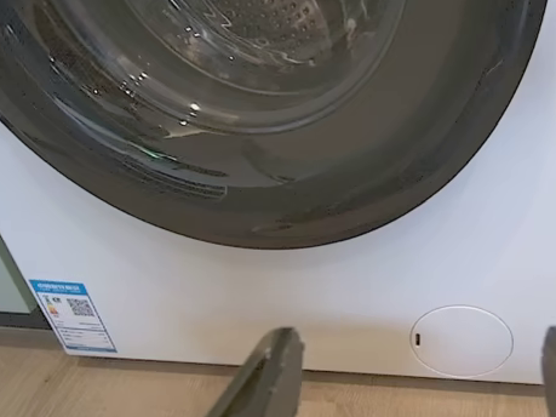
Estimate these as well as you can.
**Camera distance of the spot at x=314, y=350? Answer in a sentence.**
The camera is separated from the spot at x=314, y=350 by 69.1 cm.

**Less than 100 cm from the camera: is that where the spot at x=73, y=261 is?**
yes

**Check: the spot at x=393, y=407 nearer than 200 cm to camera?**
yes

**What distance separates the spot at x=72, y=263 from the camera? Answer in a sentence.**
The estimated depth of the spot at x=72, y=263 from the camera is 70.6 cm.

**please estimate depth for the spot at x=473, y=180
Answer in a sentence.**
The distance between the lens and the spot at x=473, y=180 is 51.1 cm.

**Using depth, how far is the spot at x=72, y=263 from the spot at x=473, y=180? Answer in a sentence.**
The spot at x=72, y=263 and the spot at x=473, y=180 are 44.2 cm apart.

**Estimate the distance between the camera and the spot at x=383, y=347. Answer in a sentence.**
Looking through the camera, the spot at x=383, y=347 is about 65.5 cm away.

